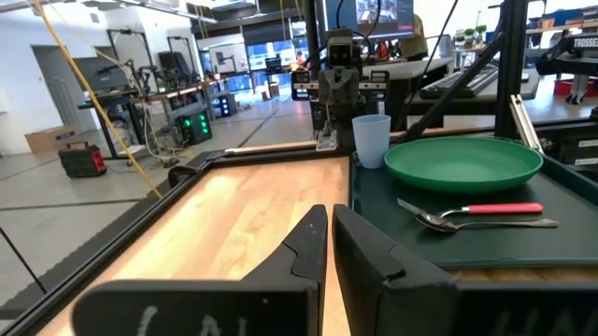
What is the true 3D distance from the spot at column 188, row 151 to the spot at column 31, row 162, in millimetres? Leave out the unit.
2833
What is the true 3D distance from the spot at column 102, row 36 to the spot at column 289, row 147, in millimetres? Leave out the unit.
5555
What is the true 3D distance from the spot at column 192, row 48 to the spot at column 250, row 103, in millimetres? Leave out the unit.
1390
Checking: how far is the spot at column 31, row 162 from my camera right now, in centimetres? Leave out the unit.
490.9
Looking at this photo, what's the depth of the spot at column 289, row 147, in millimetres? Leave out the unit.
835
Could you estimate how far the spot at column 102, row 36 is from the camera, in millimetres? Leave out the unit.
4856
